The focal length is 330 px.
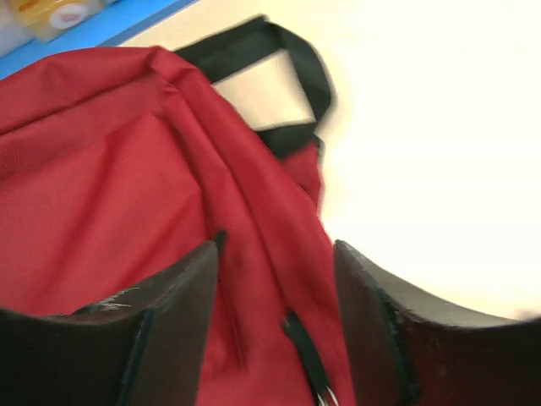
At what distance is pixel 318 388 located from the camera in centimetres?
20.4

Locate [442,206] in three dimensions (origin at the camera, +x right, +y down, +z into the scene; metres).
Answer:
(0.131, -0.001, 0.262)

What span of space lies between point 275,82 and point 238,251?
0.509 ft

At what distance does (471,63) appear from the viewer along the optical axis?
0.27 m

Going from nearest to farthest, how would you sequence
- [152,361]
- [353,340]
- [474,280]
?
[152,361] < [353,340] < [474,280]

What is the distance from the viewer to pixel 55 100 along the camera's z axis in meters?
0.24

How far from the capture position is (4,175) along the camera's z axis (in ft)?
0.78

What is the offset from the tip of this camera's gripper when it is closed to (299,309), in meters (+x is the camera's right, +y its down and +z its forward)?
(0.016, 0.048, 0.065)

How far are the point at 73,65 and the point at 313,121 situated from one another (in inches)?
6.95

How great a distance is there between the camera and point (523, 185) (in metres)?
0.26

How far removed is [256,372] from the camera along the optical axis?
21.3 centimetres

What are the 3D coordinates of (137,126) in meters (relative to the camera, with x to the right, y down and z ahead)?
(-0.099, -0.058, 0.234)

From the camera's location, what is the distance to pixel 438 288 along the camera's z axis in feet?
0.84

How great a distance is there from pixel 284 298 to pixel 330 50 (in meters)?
0.21

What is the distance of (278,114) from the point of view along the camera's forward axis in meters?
0.28

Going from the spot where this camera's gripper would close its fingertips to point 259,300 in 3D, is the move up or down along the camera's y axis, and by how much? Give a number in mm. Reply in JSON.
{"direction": "down", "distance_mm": 43}

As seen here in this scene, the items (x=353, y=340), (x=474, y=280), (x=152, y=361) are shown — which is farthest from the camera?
(x=474, y=280)

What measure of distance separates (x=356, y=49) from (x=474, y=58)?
0.10 meters

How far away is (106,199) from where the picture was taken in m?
0.23

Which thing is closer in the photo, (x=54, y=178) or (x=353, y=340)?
(x=353, y=340)

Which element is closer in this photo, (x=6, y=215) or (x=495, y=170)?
(x=6, y=215)

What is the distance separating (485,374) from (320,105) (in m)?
0.23

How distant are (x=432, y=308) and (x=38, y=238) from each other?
0.25m

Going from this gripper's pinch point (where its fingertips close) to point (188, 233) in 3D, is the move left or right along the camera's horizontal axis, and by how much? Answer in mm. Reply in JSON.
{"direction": "left", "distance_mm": 58}

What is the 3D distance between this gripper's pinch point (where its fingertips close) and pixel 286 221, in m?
0.07

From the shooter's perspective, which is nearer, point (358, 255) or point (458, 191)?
point (358, 255)

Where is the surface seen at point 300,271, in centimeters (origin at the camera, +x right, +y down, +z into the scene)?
(1.5, 4.1, 21.9)
